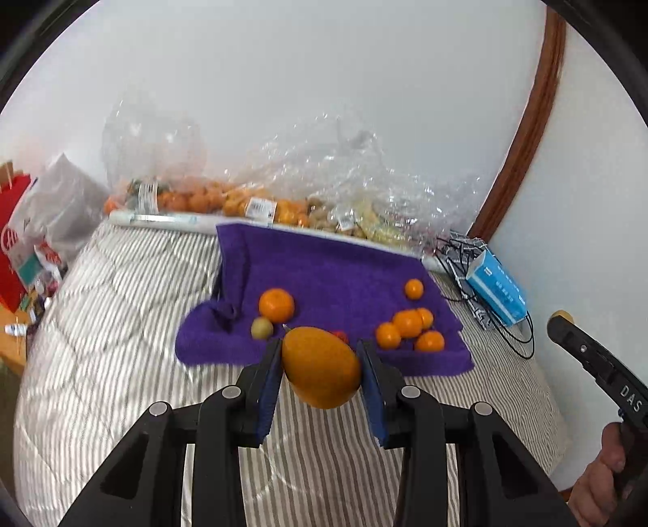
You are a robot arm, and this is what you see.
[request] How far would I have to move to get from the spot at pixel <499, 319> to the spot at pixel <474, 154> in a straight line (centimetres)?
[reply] My estimate is 42.8 centimetres.
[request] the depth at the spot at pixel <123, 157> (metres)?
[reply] I'd estimate 0.215 metres.
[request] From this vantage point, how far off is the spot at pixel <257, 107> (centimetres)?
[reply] It's about 37.8 centimetres away.
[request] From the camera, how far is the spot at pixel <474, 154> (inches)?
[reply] Close to 19.9 inches.
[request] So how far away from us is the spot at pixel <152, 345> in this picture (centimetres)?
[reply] 22.4 centimetres or so.
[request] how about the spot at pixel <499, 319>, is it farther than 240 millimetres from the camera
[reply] Yep
